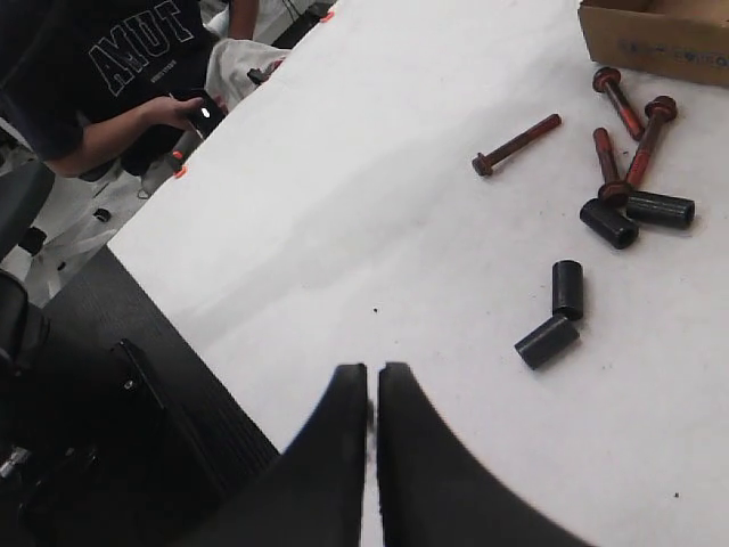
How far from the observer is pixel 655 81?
0.40m

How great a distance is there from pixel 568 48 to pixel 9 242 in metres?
2.30

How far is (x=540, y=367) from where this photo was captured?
12.86 inches

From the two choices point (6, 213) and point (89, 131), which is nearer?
point (89, 131)

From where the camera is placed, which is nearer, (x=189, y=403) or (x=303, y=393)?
(x=303, y=393)

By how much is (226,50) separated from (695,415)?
1163 mm

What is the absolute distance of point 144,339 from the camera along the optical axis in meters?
0.55

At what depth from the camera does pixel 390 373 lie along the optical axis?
4.31 inches

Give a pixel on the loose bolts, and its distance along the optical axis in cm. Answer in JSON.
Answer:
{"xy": [518, 144], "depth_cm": 43.2}

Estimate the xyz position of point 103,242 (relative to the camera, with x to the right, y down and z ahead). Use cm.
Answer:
(-117.8, -2.7, 247.7)

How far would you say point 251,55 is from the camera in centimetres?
118.8

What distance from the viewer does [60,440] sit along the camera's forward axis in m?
0.47

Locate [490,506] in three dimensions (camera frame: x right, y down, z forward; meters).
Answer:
(0.014, 0.031, 0.068)

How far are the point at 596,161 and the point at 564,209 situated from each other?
0.04 m

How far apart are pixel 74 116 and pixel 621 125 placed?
1014 millimetres

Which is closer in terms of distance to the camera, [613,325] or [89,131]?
[613,325]

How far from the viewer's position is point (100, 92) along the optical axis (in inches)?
42.30

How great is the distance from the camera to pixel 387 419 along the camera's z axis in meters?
0.09
